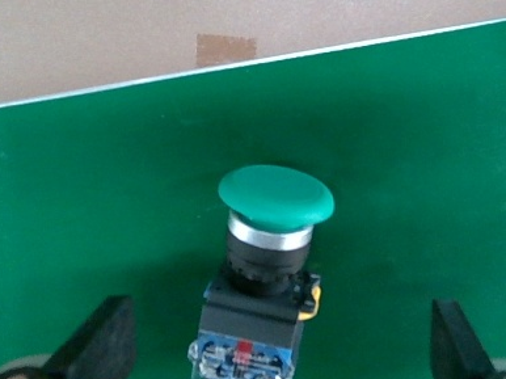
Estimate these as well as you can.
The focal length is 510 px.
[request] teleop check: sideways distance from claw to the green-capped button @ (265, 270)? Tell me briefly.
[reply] I'd say 0.007 m to the left.
